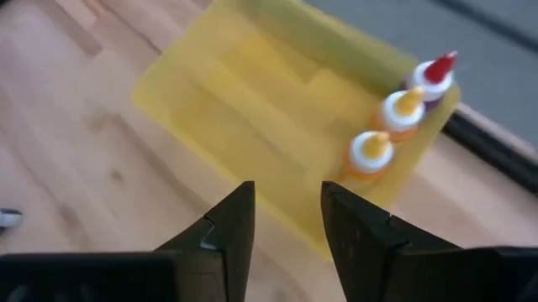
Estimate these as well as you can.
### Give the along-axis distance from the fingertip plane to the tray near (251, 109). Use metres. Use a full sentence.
Projected onto the approach axis, the distance from the fingertips to the tray near (251, 109) comes to 0.220m.

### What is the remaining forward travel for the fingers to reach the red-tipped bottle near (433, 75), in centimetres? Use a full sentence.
Along the tool axis, the red-tipped bottle near (433, 75) sits beyond the tool tip by 10.8cm.

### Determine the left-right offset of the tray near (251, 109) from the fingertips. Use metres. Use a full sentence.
The TCP must translate sideways to align with the tray near (251, 109), by 0.029m to the left.

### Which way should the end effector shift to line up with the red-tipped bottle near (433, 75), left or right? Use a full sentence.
With the gripper as reference, the red-tipped bottle near (433, 75) sits to the right.

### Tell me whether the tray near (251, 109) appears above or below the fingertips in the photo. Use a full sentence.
In the photo, the tray near (251, 109) is above the fingertips.

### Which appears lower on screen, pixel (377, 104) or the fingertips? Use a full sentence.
In the camera image, the fingertips appear lower than pixel (377, 104).

